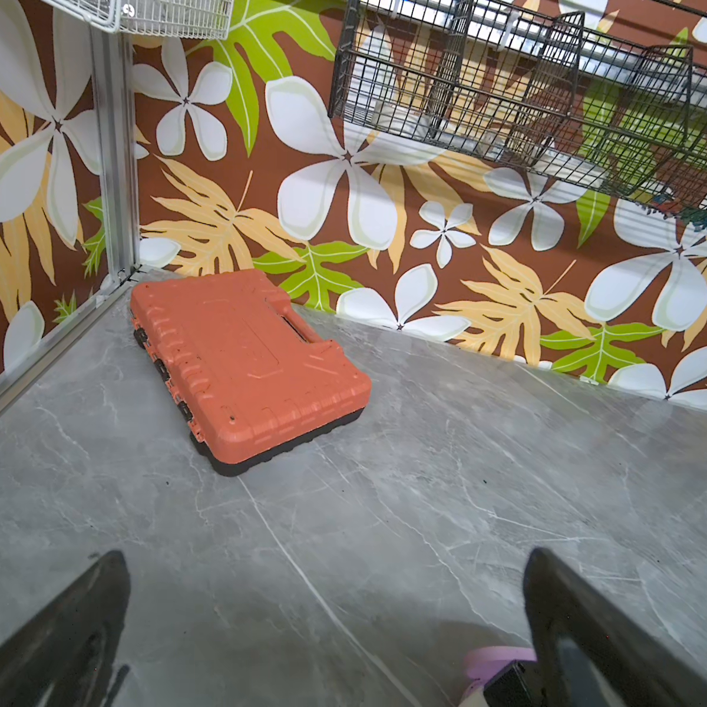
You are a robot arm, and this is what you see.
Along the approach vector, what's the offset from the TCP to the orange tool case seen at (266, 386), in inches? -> Approx. 11.2 inches
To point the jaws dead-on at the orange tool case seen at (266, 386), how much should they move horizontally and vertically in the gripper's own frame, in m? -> Left: 0.055 meters, down: 0.125 meters
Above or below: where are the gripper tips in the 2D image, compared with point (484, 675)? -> Above
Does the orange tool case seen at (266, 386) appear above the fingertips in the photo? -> Yes
